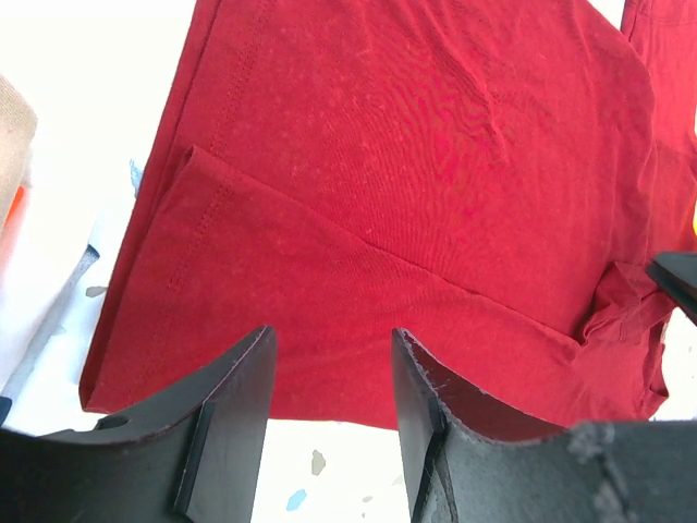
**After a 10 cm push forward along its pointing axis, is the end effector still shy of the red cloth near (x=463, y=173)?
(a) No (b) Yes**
b

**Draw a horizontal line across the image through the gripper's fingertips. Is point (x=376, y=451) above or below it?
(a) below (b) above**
a

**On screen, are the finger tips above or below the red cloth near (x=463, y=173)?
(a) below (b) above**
a

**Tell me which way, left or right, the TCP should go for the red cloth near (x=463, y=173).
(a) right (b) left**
a

